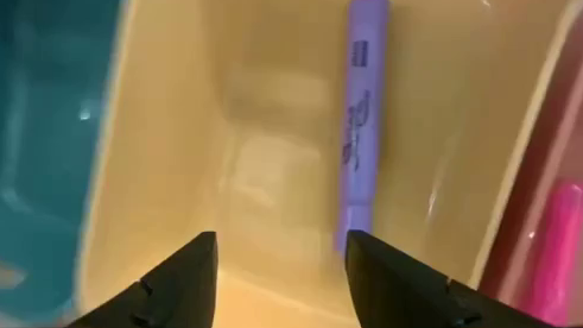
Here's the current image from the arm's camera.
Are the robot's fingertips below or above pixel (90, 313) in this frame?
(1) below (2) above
(2) above
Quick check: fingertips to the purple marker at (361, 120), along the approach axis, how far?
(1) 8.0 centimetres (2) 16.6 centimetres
(1) 8.0 centimetres
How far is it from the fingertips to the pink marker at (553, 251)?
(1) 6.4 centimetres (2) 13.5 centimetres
(2) 13.5 centimetres
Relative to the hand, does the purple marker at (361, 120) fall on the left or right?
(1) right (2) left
(1) right
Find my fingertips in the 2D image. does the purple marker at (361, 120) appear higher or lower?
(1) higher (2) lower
(1) higher
